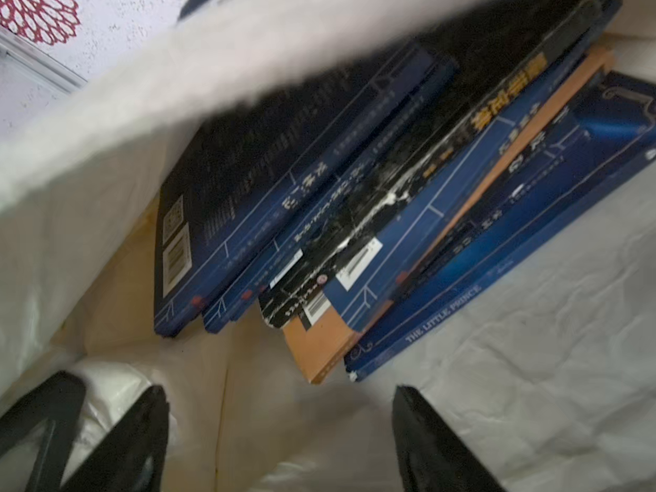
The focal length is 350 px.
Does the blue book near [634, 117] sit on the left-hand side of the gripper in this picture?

no

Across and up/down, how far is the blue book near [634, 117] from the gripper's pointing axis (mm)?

right by 166 mm, up by 48 mm

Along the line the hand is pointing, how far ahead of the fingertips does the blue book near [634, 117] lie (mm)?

around 106 mm

